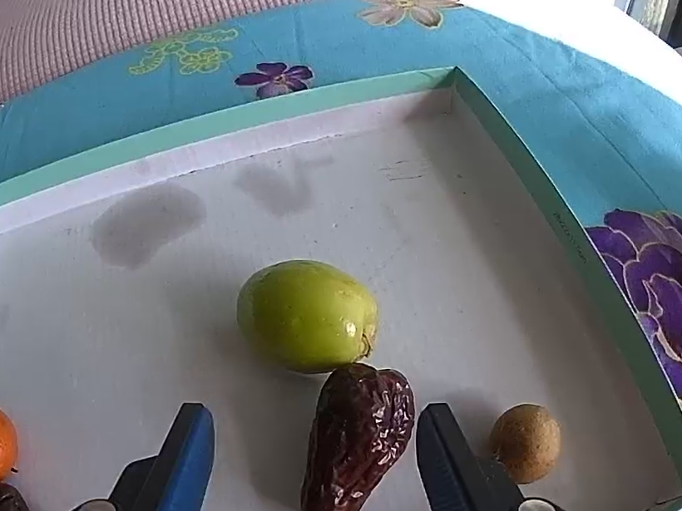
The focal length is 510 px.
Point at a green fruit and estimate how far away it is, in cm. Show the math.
Location: (306, 316)
Opposite edges: (237, 316), (377, 316)
Size in pixels = 377 - 237 = 140 px
Physical size ≈ 5.0 cm
Distance = focal length · physical size / size in pixels = 510 · 5.0 / 140 = 18.2 cm
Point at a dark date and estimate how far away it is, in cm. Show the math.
Location: (366, 410)
Opposite edges: (310, 437), (398, 458)
Size in pixels = √((398 - 310)² + (458 - 437)²) = 90 px
Physical size ≈ 2.9 cm
Distance = focal length · physical size / size in pixels = 510 · 2.9 / 90 = 16.4 cm
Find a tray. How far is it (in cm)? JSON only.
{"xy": [80, 289], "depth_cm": 22.4}
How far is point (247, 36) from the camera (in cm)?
33.5
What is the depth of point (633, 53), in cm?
29.4
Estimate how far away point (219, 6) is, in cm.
38.9
